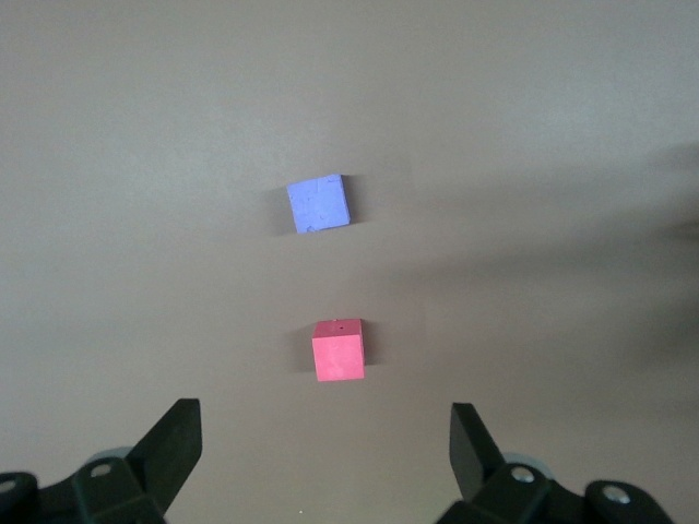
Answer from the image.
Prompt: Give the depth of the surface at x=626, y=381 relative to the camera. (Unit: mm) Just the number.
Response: 589

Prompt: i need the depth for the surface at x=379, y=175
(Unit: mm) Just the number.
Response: 540

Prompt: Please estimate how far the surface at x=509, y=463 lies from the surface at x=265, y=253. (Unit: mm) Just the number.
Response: 486

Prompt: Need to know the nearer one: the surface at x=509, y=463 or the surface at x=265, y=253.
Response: surface at x=509, y=463

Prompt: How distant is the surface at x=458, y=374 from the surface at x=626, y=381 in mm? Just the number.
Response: 237

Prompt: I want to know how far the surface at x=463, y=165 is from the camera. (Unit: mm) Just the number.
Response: 535

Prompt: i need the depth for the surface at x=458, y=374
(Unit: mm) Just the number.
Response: 594

